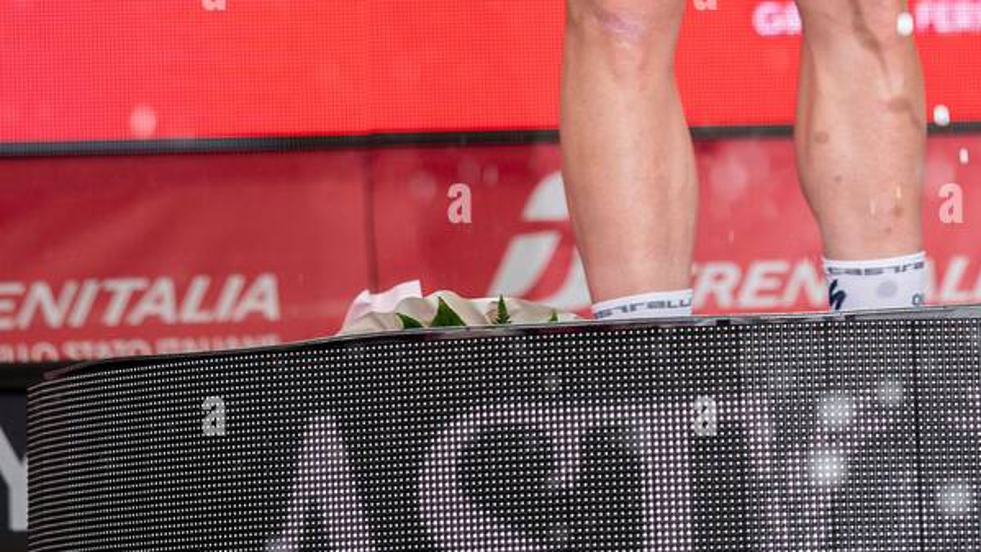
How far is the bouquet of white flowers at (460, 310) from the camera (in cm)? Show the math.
Edge pixels: (341, 325), (578, 311)
Actual size ≈ 24.0 cm
Size in the image = sqrt((578 - 341)^2 + (325 - 311)^2) = 237 px
Focal length ≈ 5230 px
Distance = focal length * actual size / size in the image = 5230 * 24.0 / 237 = 529.6 cm
